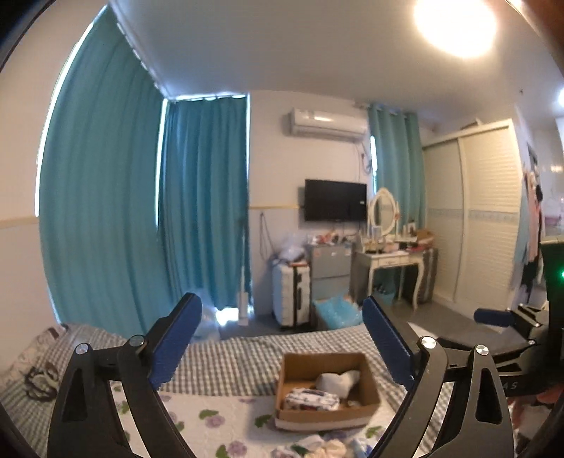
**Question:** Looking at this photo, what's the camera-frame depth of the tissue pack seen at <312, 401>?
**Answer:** 0.4 m

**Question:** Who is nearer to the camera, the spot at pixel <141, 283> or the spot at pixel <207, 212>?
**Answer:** The spot at pixel <141, 283>

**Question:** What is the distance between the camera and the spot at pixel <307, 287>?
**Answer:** 1.9 m

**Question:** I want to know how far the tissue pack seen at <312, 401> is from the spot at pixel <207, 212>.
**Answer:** 2.0 m

